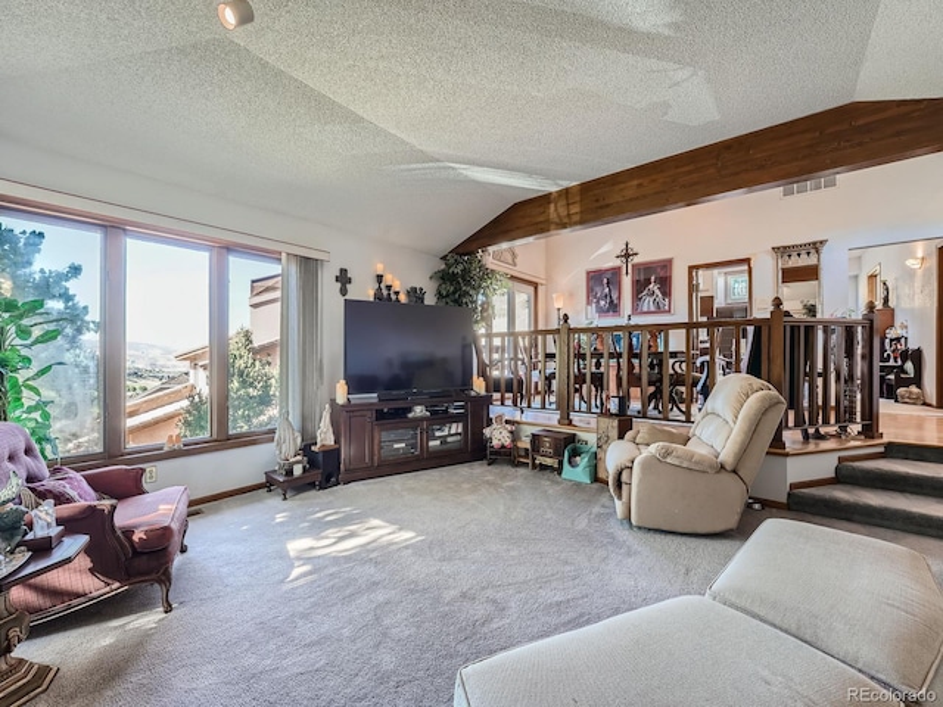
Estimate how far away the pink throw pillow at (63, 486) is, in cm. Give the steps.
Edge pixels: (27, 484), (99, 498)
Physical size ~ 38.5 cm
Apparent size = sqrt((99 - 27)**2 + (498 - 484)**2) = 73 px
Focal length ~ 410 px
Distance = focal length * physical size / apparent size = 410 * 38.5 / 73 = 216.2 cm
